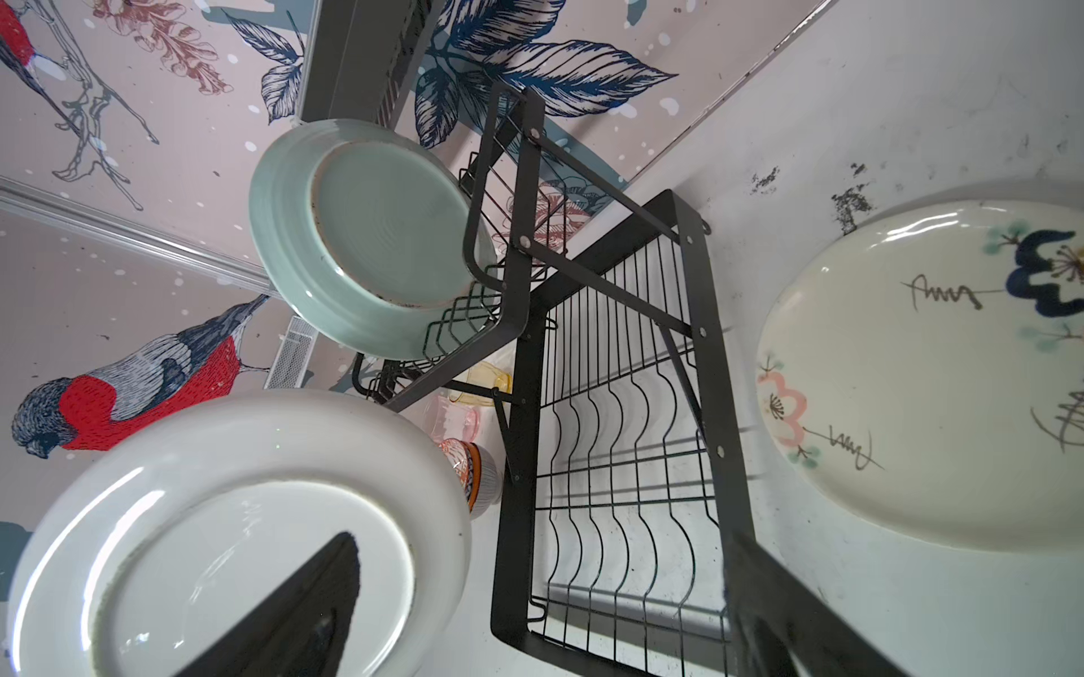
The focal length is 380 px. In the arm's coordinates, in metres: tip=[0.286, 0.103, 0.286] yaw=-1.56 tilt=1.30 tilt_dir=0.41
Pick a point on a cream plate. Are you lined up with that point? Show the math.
Cream plate: at (920, 354)
Spot straight below the gripper: (909, 590)
Gap right in the image ≈ 0.064 m
Gap up in the image ≈ 0.120 m
Image right, in the arm's axes = (cos(yaw), sin(yaw)) = (cos(-1.56), sin(-1.56)) = (0.011, -1.000)
Image up, in the arm's axes = (-sin(yaw), cos(yaw)) = (1.000, 0.011)
Move = gap right · image right + gap up · image up = 0.064 · (0.011, -1.000) + 0.120 · (1.000, 0.011) = (0.121, -0.063) m
New position = tip + move = (0.286, 0.103) + (0.121, -0.063) = (0.407, 0.040) m
Length of the move = √(0.121² + (-0.063)²) = 0.136 m
Lined up (within 0.02 m)? 0.136 ≥ 0.02, so no
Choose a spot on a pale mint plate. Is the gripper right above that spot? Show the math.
Pale mint plate: at (355, 201)
Spot straight below the gripper: (909, 590)
Gap right in the image ≈ -0.133 m
Gap up in the image ≈ 0.223 m
Image right, in the arm's axes = (cos(yaw), sin(yaw)) = (cos(-1.56), sin(-1.56)) = (0.011, -1.000)
Image up, in the arm's axes = (-sin(yaw), cos(yaw)) = (1.000, 0.011)
Move = gap right · image right + gap up · image up = -0.133 · (0.011, -1.000) + 0.223 · (1.000, 0.011) = (0.222, 0.135) m
New position = tip + move = (0.286, 0.103) + (0.222, 0.135) = (0.508, 0.238) m
Length of the move = √(0.222² + 0.135²) = 0.260 m
Lined up (within 0.02 m)? 0.260 ≥ 0.02, so no
